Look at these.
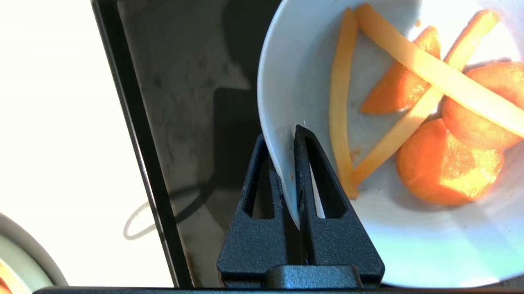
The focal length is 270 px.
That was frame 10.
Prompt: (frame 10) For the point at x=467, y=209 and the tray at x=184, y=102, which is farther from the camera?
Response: the tray at x=184, y=102

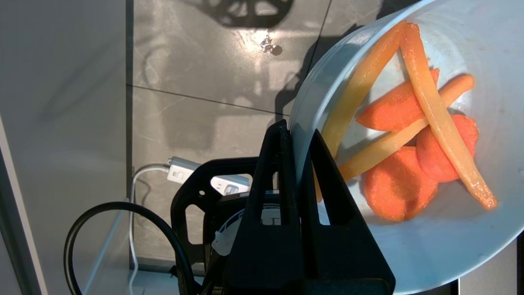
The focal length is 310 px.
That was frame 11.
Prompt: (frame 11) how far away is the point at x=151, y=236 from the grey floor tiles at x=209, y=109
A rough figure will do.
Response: around 19 inches

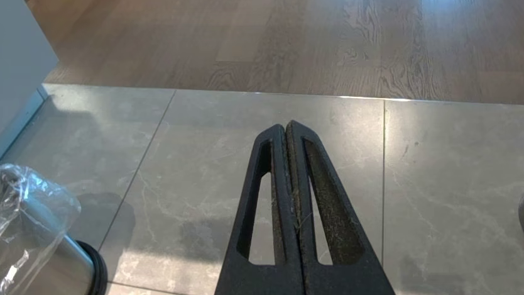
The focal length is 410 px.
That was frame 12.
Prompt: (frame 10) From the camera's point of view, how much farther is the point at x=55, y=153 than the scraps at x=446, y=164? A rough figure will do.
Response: around 3 inches

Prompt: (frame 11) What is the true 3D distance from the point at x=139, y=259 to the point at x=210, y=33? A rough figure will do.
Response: around 28 inches

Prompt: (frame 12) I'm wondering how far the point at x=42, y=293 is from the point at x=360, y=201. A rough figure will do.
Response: around 25 inches

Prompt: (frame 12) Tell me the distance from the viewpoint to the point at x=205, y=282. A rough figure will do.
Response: around 32 inches

